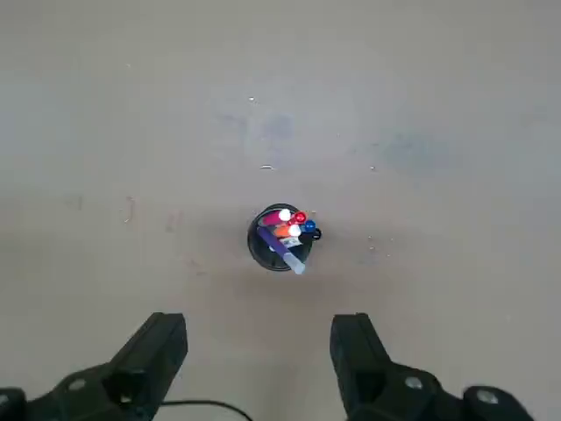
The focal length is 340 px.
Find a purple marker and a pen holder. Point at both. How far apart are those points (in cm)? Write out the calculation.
Purple marker: at (266, 234), depth ≈ 45.4 cm
Pen holder: at (259, 250), depth ≈ 47.0 cm
Gap across the image ≈ 2.5 cm
Depth gap = 47.0 - 45.4 = 1.6 cm
Total distance = sqrt(gap across the image^2 + depth gap^2) = sqrt(2.5^2 + 1.6^2) = 3.0 cm
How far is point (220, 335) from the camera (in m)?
0.589
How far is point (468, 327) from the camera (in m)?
0.582
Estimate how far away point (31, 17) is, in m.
0.525
